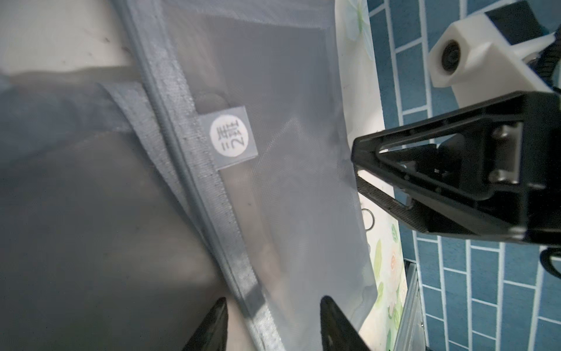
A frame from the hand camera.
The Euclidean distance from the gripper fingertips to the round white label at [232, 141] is 7.6 centimetres.
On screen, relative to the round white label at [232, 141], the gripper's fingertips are lower.
